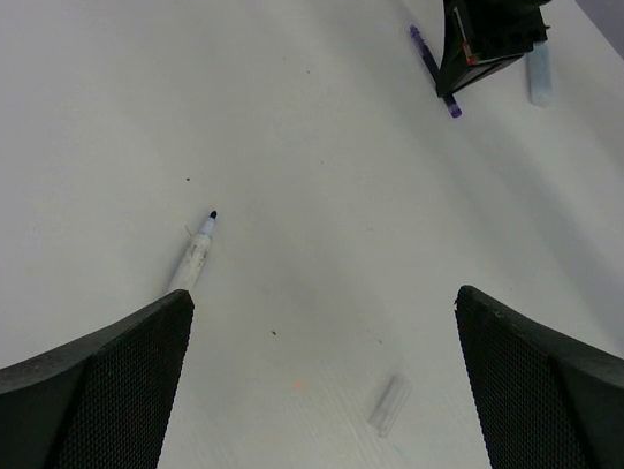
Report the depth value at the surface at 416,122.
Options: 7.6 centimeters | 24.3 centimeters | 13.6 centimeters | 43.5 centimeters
43.5 centimeters
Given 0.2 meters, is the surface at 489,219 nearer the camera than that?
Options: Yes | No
No
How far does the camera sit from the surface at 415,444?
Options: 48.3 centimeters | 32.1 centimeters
32.1 centimeters
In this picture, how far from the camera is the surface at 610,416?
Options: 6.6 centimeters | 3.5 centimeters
6.6 centimeters
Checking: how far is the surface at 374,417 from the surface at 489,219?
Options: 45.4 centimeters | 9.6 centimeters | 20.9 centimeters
20.9 centimeters
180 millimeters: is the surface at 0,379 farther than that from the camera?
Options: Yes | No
No
